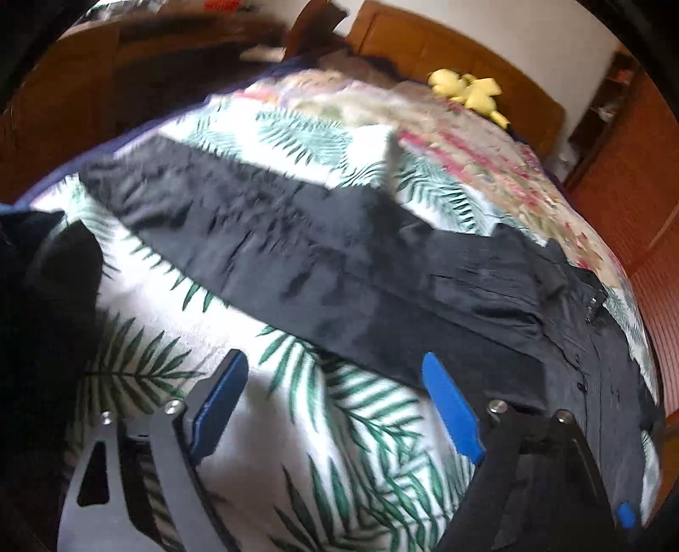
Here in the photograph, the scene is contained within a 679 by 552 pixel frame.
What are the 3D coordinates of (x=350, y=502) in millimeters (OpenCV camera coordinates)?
(6, 93, 81)

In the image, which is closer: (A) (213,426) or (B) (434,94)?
(A) (213,426)

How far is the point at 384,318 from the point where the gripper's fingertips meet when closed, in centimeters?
3.1

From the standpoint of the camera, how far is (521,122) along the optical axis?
1.11 m

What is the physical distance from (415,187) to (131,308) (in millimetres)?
290

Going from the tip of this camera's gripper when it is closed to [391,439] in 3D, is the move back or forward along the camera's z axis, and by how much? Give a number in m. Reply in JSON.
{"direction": "back", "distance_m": 0.026}

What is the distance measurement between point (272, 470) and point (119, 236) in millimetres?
157

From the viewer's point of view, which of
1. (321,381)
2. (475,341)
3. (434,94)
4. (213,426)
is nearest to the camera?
(213,426)

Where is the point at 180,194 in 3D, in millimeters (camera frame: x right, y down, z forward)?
(-105, -59, 146)

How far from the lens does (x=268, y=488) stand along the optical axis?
7.5 cm

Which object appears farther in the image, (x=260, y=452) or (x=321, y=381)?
(x=321, y=381)

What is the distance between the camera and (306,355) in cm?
11.8

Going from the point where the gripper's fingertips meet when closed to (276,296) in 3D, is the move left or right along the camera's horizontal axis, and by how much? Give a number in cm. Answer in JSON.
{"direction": "left", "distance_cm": 3.0}

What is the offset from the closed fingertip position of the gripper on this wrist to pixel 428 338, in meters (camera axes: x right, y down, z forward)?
(0.053, -0.003, 0.009)

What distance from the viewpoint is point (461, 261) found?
0.624ft

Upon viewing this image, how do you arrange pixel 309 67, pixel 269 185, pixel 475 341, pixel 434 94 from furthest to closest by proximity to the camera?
pixel 434 94, pixel 309 67, pixel 269 185, pixel 475 341

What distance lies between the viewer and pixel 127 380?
77 millimetres

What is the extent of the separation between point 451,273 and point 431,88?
138.3 centimetres

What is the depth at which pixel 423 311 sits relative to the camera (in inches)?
5.91

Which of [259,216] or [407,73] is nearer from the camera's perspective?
[259,216]

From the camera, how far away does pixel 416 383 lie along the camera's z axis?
0.12 meters

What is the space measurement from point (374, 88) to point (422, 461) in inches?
41.74

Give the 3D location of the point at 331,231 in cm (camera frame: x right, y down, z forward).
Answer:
(-0.3, -3.3, 17.0)

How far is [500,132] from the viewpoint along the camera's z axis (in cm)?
98.7

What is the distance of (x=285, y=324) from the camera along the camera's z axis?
0.12 m

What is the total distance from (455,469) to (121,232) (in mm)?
240

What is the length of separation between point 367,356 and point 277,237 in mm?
85
